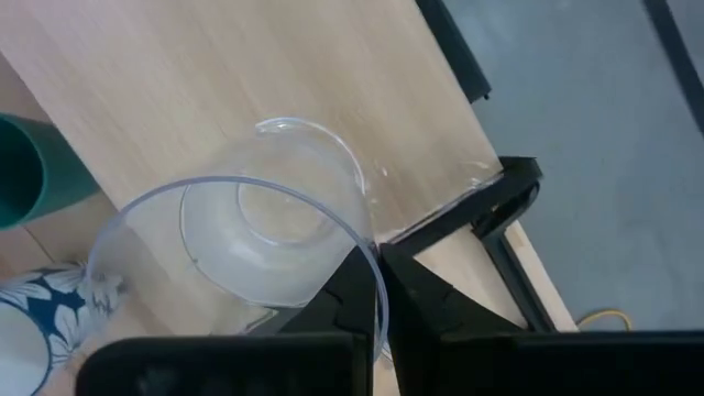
Work out how far the point at [673, 48] is from the camera's viewpoint. (Unit: inches) Format: JSON
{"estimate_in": 49.1}
Work out how far the point at [574, 176] is from the camera's viewpoint. (Unit: inches) Format: JSON
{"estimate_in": 50.3}
Pick the farther one: the point at [168, 76] or the point at [399, 282]. Format: JSON
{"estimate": "point at [168, 76]"}
Is it the point at [498, 68] or the point at [417, 17] that's closer to the camera? Format: JSON
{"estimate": "point at [417, 17]"}
Estimate the camera's range to the point at [508, 162]. (Unit: inches) Format: JSON
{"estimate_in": 8.4}
